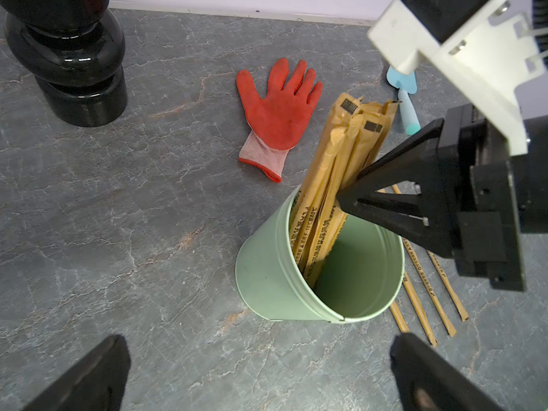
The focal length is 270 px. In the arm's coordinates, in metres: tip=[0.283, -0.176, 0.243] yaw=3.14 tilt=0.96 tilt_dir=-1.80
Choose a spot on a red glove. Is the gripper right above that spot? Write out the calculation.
Red glove: at (277, 115)
Going straight down, the gripper lands at: (189, 342)
Error right in the picture ~ 0.104 m
Error up in the picture ~ 0.293 m
Picture right, in the arm's axes = (cos(yaw), sin(yaw)) = (cos(3.14), sin(3.14)) = (-1.000, 0.002)
Picture up, in the arm's axes = (-sin(yaw), cos(yaw)) = (-0.002, -1.000)
Move = error right * picture right + error up * picture up = 0.104 * (-1.000, 0.002) + 0.293 * (-0.002, -1.000) = (-0.105, -0.293) m
Target = tip + move = (0.283, -0.176) + (-0.105, -0.293) = (0.178, -0.469) m
Distance to move = sqrt((-0.105)**2 + (-0.293)**2) = 0.311 m
Lined up (within 0.02 m)? 0.311 >= 0.02, so no
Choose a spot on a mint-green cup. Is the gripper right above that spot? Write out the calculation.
Mint-green cup: at (266, 275)
Going straight down, the gripper lands at: (189, 342)
Error right in the picture ~ 0.048 m
Error up in the picture ~ 0.047 m
Picture right, in the arm's axes = (cos(yaw), sin(yaw)) = (cos(3.14), sin(3.14)) = (-1.000, 0.002)
Picture up, in the arm's axes = (-sin(yaw), cos(yaw)) = (-0.002, -1.000)
Move = error right * picture right + error up * picture up = 0.048 * (-1.000, 0.002) + 0.047 * (-0.002, -1.000) = (-0.048, -0.047) m
Target = tip + move = (0.283, -0.176) + (-0.048, -0.047) = (0.235, -0.223) m
Distance to move = sqrt((-0.048)**2 + (-0.047)**2) = 0.067 m
Lined up (within 0.02 m)? 0.067 >= 0.02, so no
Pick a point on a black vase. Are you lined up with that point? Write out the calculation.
Black vase: at (62, 31)
Going straight down, the gripper lands at: (189, 342)
Error right in the picture ~ -0.143 m
Error up in the picture ~ 0.230 m
Picture right, in the arm's axes = (cos(yaw), sin(yaw)) = (cos(3.14), sin(3.14)) = (-1.000, 0.002)
Picture up, in the arm's axes = (-sin(yaw), cos(yaw)) = (-0.002, -1.000)
Move = error right * picture right + error up * picture up = -0.143 * (-1.000, 0.002) + 0.230 * (-0.002, -1.000) = (0.143, -0.230) m
Target = tip + move = (0.283, -0.176) + (0.143, -0.230) = (0.426, -0.406) m
Distance to move = sqrt(0.143**2 + (-0.230)**2) = 0.271 m
Lined up (within 0.02 m)? 0.271 >= 0.02, so no
